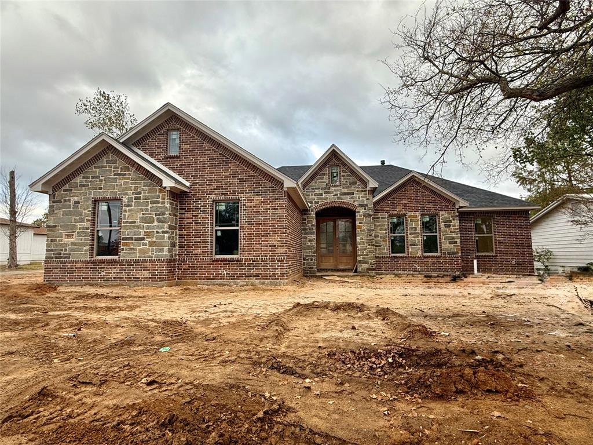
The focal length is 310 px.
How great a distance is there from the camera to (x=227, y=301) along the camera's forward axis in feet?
24.6

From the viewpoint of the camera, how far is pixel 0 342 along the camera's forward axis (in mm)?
4301

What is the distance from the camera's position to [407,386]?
2.89 metres

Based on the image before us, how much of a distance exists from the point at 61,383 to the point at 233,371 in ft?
5.22

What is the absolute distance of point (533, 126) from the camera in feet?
20.4

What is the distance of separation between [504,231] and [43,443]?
1744cm

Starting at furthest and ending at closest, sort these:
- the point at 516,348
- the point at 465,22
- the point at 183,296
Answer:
the point at 183,296 > the point at 465,22 > the point at 516,348

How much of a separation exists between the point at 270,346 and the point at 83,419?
7.10 ft

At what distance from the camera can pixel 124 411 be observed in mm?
2379

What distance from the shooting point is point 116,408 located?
7.97 ft

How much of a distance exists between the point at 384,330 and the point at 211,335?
264 centimetres

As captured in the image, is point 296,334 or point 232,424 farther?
point 296,334

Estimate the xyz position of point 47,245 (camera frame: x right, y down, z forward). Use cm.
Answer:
(-839, 79, 1029)

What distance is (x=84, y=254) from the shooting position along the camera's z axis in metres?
10.1

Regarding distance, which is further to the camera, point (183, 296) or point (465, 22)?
point (183, 296)

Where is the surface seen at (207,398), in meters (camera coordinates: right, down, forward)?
(-0.75, 1.48, 2.58)

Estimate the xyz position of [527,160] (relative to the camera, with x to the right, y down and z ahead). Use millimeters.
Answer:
(7216, -1942, 9539)

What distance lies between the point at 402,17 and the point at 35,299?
413 inches

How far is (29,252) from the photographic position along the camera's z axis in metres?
27.4

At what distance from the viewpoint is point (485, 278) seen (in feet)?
41.6

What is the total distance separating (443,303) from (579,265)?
14.8 meters

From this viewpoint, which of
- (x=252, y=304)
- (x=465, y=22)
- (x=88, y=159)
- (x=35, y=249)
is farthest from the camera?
(x=35, y=249)

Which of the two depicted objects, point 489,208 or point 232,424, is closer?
point 232,424
